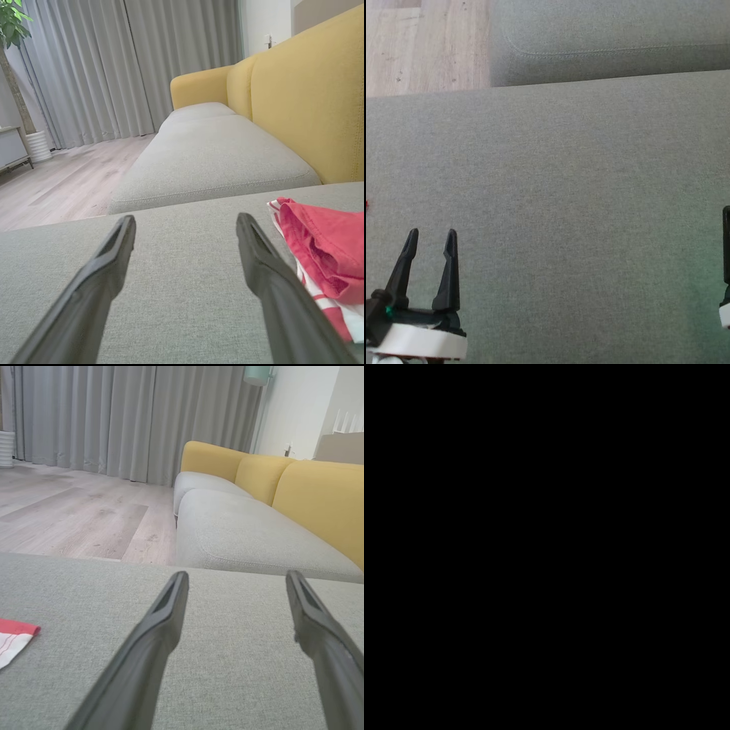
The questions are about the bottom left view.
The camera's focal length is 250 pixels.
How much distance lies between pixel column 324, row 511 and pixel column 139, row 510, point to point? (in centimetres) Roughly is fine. About 153 cm.
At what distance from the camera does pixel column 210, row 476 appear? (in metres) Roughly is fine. About 2.39 m.
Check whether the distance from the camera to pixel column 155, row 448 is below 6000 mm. Yep.
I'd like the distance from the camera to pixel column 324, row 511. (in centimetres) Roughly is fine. About 102 cm.
